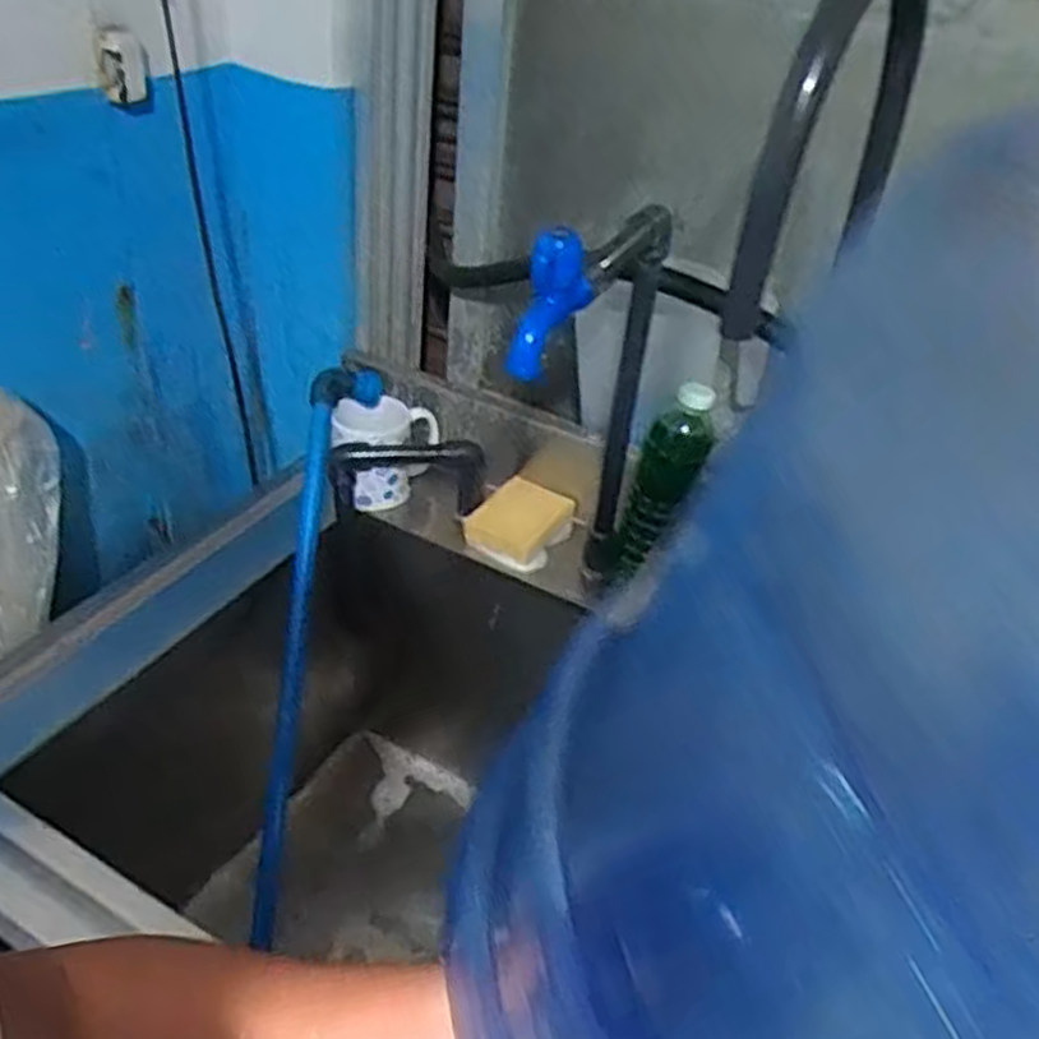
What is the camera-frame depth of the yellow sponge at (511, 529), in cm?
93.1
